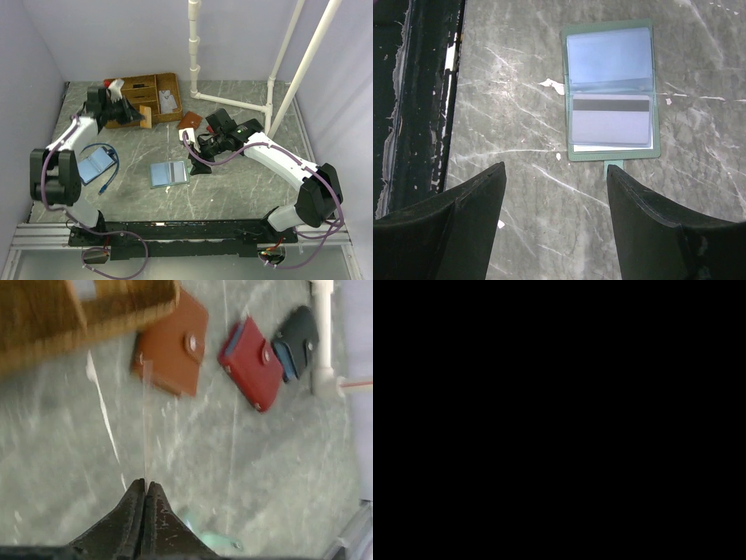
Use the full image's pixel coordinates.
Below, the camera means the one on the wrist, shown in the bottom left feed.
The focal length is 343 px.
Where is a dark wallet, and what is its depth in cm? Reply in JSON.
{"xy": [297, 332], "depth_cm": 50.8}
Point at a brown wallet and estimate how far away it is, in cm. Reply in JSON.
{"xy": [172, 349], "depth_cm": 34.1}
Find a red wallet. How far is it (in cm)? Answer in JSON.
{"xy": [250, 363], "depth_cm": 42.6}
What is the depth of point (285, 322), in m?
0.515
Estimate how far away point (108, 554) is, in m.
0.074
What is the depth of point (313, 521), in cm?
60.9
